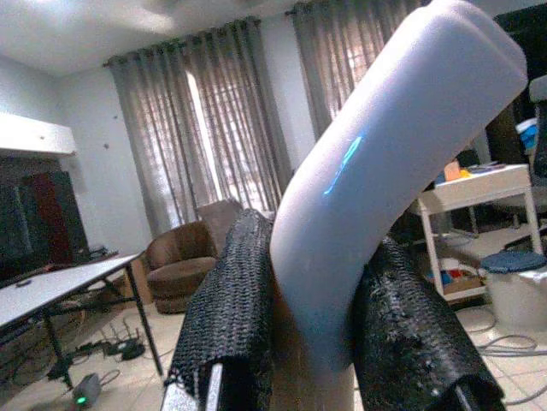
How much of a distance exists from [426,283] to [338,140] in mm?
31

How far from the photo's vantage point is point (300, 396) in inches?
2.87

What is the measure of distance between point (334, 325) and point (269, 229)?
0.024 meters

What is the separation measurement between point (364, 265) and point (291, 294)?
0.048 ft

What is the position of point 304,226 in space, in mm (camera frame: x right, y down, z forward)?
(5, 4, 62)

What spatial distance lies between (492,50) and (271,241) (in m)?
0.053

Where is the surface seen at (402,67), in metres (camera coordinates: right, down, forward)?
(0.023, -0.024, 0.061)

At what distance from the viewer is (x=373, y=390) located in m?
0.060

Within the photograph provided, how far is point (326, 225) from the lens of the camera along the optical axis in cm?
6.1

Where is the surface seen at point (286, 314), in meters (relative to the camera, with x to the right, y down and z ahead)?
(0.002, 0.021, 0.065)

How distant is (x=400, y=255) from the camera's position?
0.071 metres

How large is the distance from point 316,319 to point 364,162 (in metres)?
0.030

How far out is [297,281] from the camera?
62 millimetres

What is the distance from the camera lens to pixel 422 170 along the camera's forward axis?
2.69 inches

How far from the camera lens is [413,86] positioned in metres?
0.059

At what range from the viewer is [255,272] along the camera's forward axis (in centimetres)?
6.2

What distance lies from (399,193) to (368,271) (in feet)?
0.054

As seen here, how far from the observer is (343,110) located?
0.069 m
